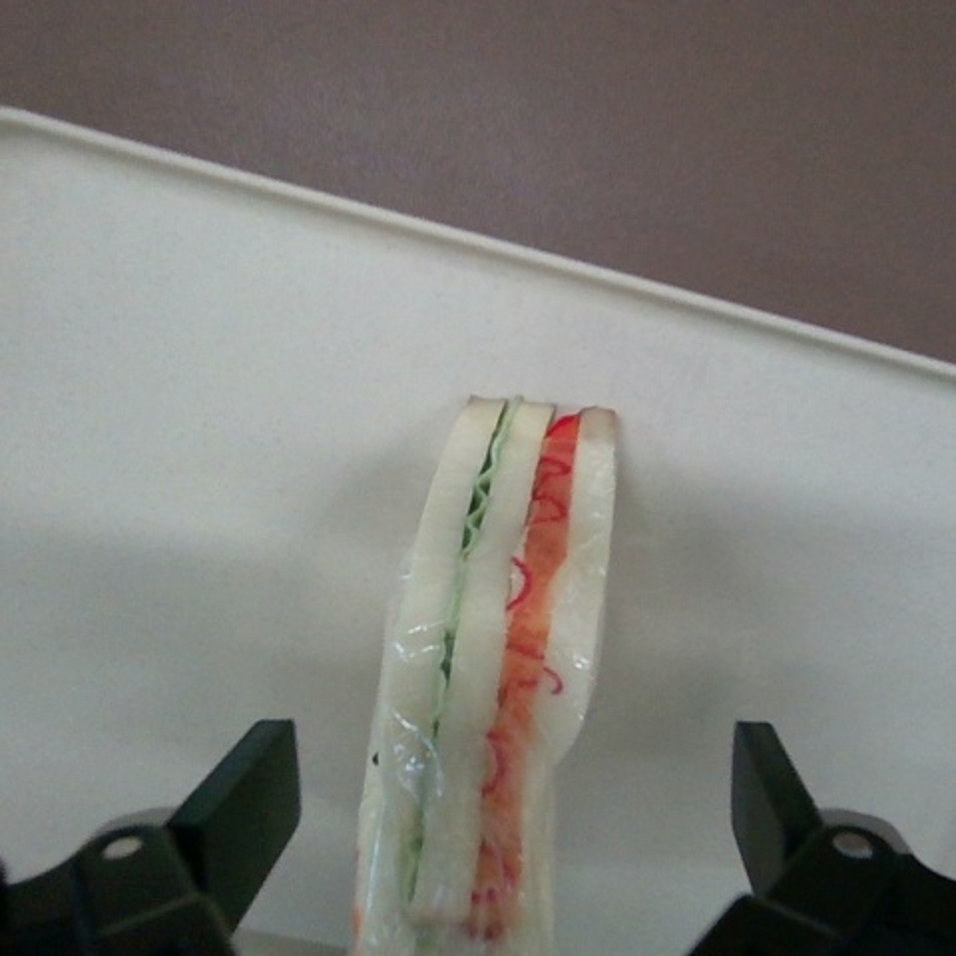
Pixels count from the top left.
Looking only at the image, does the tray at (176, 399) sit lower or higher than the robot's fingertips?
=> higher
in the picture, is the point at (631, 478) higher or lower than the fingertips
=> higher
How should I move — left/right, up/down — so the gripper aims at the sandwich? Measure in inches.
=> left by 0.2, up by 0.7
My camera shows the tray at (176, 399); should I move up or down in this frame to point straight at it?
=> up
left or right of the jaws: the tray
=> left
